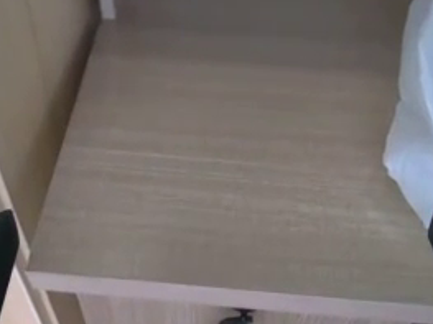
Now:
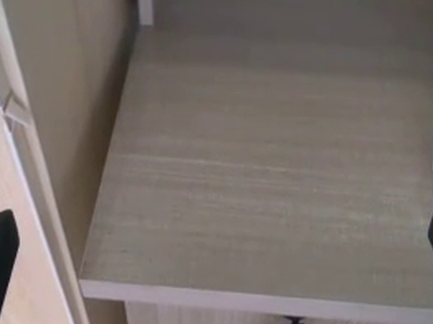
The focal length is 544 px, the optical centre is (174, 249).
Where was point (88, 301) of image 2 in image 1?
[49, 295]
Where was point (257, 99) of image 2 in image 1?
[215, 93]
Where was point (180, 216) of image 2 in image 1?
[130, 208]
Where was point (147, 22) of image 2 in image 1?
[109, 16]
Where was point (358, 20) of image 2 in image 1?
[321, 14]
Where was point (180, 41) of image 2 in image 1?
[141, 36]
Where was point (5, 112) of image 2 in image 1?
out of view
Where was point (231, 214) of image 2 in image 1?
[181, 207]
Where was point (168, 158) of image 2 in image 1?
[122, 151]
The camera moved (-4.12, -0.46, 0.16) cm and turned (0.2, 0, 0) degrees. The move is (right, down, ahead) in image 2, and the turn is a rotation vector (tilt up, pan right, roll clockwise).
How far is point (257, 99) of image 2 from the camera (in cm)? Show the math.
Match in image 1: (215, 93)
Lens distortion: small
With the camera's turn undone = (215, 93) rotated by (-0.2, 0, 0) degrees = (215, 95)
Shift in x = 215 - 257 = -42 px
Pixels from centre = 215 - 174 = 41 px
Depth = (focal length × move right - pixels from centre × move ahead) / shift = (544 × (-4.12) - 41 × 0.16) / (-42) = (-2241.28 - 6.56) / (-42) = -2247.84 / (-42) = 53.5 cm
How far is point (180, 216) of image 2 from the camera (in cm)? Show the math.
Match in image 1: (130, 208)
Lens distortion: small
With the camera's turn undone = (130, 208) rotated by (-0.2, 0, 0) degrees = (130, 210)
Shift in x = 130 - 180 = -50 px
Pixels from centre = 130 - 174 = -44 px
Depth = (focal length × move right - pixels from centre × move ahead) / shift = (544 × (-4.12) - (-44) × 0.16) / (-50) = (-2241.28 - (-7.04)) / (-50) = -2234.24 / (-50) = 44.7 cm
